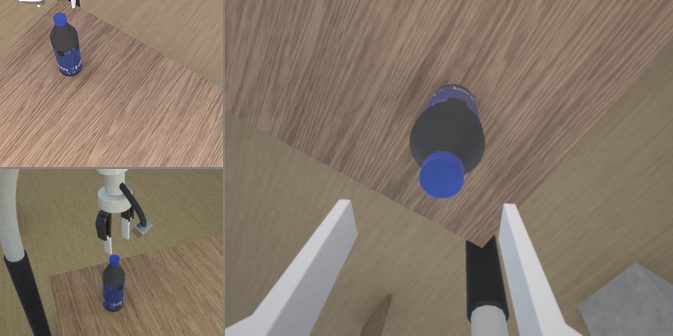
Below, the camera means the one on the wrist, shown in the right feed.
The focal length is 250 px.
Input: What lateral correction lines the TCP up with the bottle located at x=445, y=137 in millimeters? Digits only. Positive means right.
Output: 6
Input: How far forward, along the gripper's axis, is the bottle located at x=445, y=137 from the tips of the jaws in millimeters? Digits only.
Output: 86
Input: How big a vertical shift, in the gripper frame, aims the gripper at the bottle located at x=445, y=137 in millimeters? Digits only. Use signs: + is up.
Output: 7
